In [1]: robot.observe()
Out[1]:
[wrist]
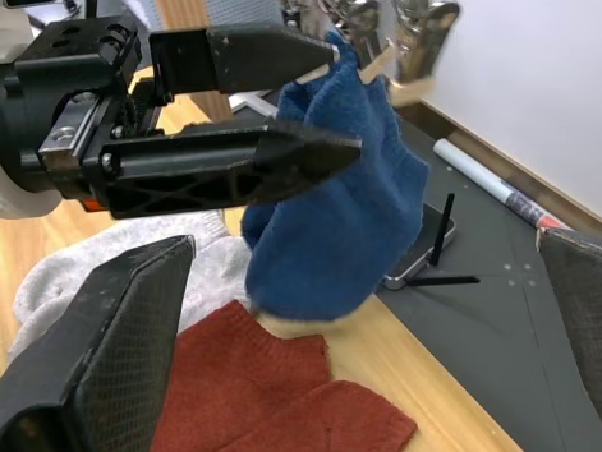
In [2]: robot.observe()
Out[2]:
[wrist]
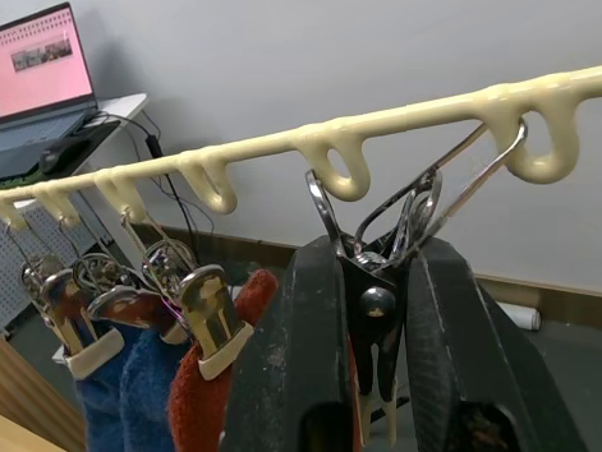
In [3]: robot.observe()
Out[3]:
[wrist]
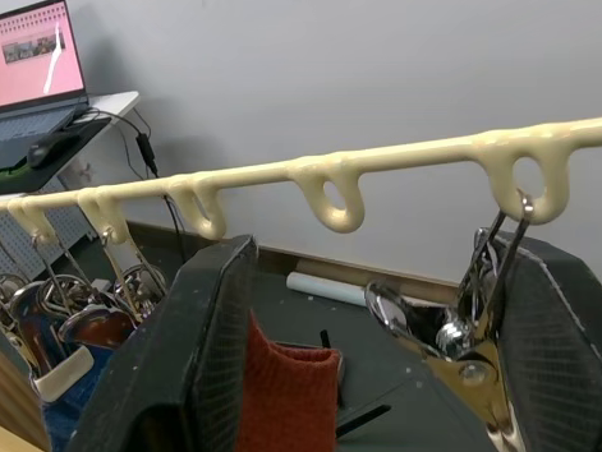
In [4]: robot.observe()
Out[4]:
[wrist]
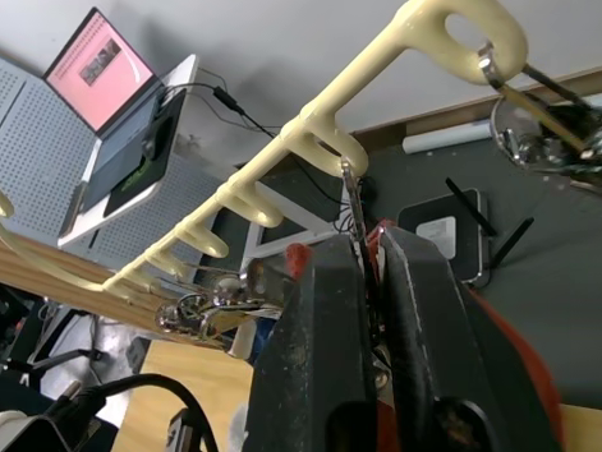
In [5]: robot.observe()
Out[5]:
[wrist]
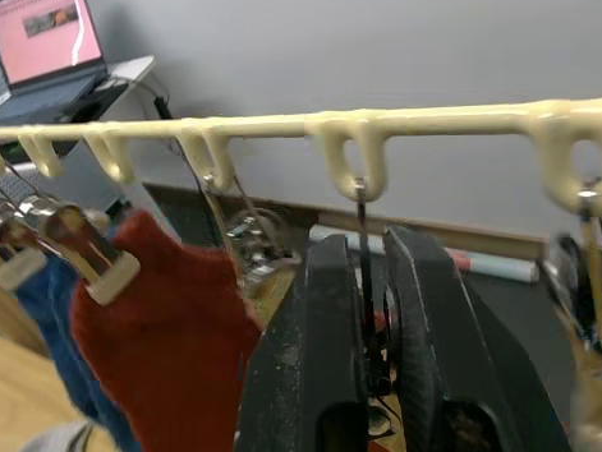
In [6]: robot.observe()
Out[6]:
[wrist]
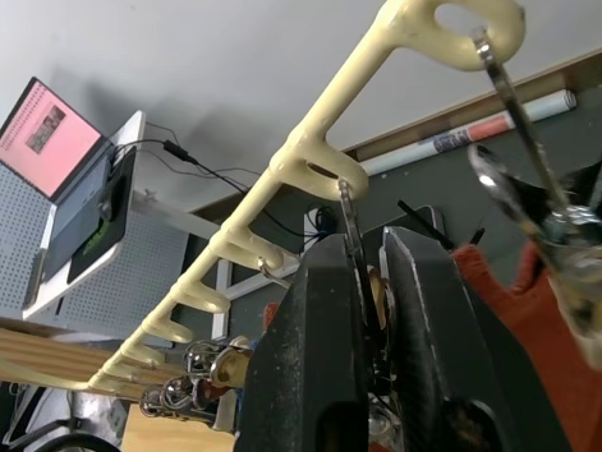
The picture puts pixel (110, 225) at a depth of 109.6 cm.
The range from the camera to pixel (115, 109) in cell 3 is 106.4 cm.
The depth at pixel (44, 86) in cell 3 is 115.1 cm.
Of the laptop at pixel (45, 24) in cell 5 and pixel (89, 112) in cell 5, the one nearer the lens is pixel (89, 112) in cell 5.
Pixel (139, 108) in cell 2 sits 108.8 cm from the camera.
